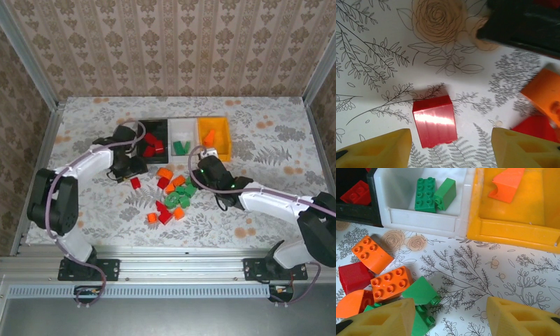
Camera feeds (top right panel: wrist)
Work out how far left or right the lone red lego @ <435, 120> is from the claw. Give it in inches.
About 0.5in to the left, I think.
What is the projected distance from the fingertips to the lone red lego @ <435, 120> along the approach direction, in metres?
It's 0.016m.
